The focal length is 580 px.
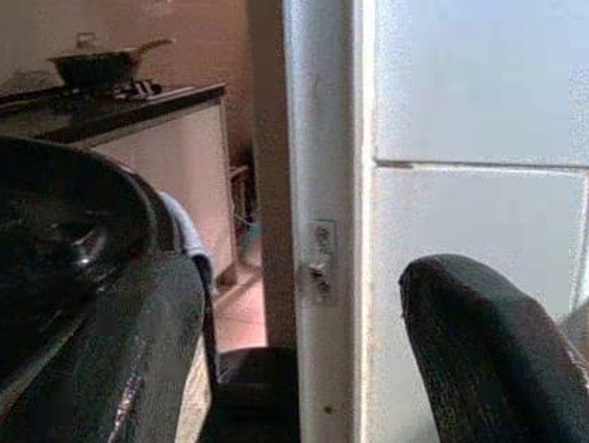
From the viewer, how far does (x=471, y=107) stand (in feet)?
1.149

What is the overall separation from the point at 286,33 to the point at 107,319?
12.11 inches

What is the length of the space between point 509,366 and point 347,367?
37.3cm

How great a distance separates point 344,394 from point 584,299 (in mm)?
181

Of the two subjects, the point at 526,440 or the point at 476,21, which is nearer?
the point at 526,440

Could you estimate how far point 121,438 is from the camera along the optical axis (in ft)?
0.197

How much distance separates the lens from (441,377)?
9.0cm

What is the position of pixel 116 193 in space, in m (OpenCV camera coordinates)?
(-0.101, -0.015, 0.317)

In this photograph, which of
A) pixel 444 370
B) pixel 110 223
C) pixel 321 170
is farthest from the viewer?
pixel 321 170

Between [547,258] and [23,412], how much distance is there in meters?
0.363

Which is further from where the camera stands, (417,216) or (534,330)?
(417,216)

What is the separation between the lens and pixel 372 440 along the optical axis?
454 mm

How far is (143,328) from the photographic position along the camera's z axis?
7.2 cm

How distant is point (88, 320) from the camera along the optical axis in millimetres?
80

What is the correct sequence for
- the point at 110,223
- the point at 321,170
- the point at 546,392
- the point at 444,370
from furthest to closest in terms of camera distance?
the point at 321,170
the point at 110,223
the point at 444,370
the point at 546,392

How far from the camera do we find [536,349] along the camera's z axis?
0.225 feet

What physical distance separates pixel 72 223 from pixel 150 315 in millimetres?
259

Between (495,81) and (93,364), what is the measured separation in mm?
325

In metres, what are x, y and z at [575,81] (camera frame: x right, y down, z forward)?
(0.160, -0.080, 0.332)

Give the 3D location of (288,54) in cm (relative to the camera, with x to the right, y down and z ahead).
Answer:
(-0.4, -10.5, 35.8)

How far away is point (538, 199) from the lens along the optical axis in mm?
360

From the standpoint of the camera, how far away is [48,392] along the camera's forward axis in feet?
0.209
